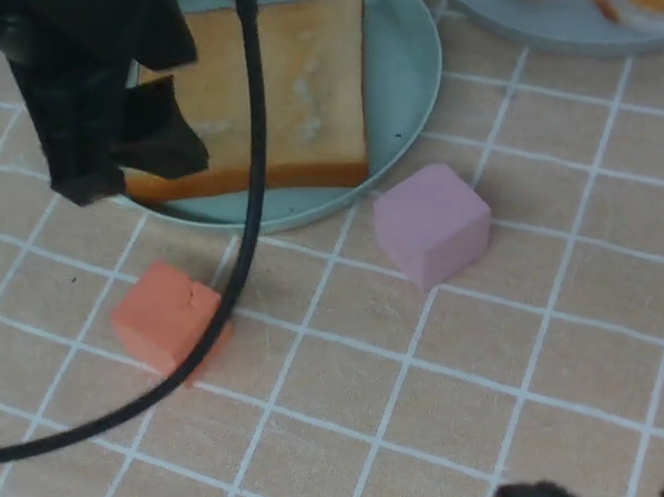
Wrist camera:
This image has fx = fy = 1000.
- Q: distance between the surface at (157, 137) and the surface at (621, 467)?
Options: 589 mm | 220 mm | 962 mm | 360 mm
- 220 mm
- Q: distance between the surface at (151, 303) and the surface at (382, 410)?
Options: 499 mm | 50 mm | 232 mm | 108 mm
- 108 mm
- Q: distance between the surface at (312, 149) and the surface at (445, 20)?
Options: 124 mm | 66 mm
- 124 mm
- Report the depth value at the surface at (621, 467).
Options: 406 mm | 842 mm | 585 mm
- 406 mm
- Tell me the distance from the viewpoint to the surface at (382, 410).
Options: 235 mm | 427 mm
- 427 mm
